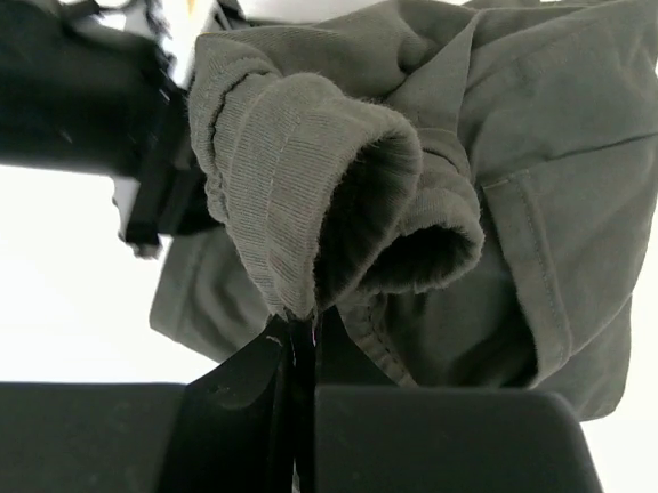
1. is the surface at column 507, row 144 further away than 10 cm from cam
yes
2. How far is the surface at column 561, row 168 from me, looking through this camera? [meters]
It's 0.21 m away.
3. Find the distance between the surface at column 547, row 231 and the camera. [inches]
Approximately 8 in.
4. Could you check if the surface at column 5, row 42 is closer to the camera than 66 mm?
no
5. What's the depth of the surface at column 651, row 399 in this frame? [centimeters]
It's 26 cm away.
